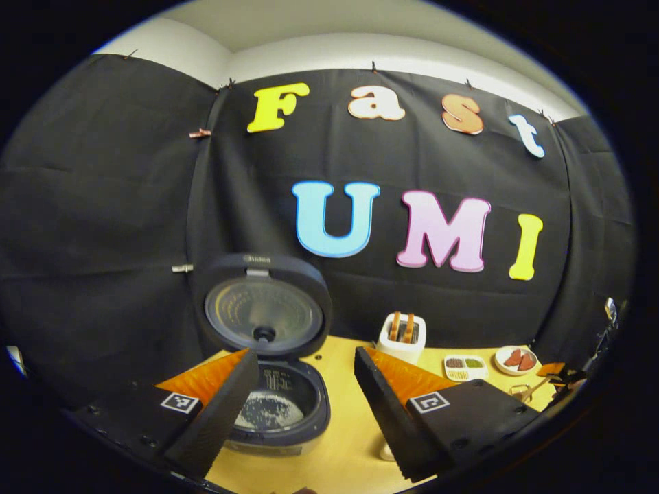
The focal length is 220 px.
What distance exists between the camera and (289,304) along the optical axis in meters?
0.340

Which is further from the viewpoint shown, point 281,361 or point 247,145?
point 247,145

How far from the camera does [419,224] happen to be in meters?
0.748

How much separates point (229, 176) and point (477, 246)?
42.23 inches

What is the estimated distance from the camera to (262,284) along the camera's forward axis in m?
0.311

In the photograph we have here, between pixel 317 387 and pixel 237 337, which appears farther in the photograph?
pixel 237 337

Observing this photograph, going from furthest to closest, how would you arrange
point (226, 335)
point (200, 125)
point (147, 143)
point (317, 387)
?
1. point (200, 125)
2. point (147, 143)
3. point (226, 335)
4. point (317, 387)

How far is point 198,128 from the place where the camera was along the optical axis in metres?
0.811

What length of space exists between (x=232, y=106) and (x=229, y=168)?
477mm

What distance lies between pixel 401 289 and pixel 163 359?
1111 mm

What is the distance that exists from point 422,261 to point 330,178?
0.494 meters

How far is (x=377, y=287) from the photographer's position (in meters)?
0.782

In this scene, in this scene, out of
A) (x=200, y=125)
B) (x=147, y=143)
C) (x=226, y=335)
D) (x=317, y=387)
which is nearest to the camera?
(x=317, y=387)

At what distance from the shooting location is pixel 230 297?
1.069ft

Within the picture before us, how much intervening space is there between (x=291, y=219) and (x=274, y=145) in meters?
0.394

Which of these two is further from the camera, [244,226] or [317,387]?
[244,226]

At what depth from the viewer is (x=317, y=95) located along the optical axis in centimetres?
79.8

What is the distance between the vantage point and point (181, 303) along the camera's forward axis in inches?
32.65

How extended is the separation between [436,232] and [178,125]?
1219 millimetres

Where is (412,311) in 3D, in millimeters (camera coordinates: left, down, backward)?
(-318, 273, -756)

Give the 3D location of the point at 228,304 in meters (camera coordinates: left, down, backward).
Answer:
(0.171, 0.113, -0.334)

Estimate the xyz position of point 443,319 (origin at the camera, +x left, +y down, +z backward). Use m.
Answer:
(-0.453, 0.313, -0.731)

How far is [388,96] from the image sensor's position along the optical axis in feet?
2.387
